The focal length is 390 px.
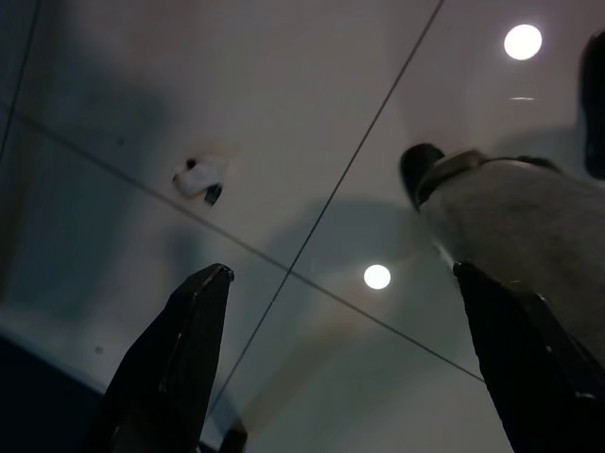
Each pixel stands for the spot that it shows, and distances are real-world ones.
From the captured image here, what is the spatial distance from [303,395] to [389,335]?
0.718 ft

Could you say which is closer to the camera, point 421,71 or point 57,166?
point 421,71

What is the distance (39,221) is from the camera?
823mm

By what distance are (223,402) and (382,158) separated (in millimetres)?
576

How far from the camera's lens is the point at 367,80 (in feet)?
1.91

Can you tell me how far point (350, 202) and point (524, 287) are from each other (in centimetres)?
55.1

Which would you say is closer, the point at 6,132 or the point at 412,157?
the point at 412,157

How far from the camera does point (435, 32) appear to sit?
549 mm

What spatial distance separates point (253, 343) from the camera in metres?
0.73

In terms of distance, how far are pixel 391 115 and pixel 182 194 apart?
1.241 feet

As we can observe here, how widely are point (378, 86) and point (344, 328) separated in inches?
16.40

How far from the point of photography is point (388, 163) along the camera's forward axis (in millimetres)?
606

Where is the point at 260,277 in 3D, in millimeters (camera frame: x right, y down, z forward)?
(-82, 95, 692)

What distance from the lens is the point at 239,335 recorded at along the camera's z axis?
72.8 centimetres

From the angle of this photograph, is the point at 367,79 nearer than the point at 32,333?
Yes

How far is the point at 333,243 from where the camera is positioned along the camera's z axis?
65.0 cm

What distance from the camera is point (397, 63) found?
1.869 feet

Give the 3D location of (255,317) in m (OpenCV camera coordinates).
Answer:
(-0.093, 0.171, 0.711)

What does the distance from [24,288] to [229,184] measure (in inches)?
22.22

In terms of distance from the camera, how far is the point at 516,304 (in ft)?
0.27

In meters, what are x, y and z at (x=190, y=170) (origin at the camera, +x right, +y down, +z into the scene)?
(-0.198, -0.094, 0.661)
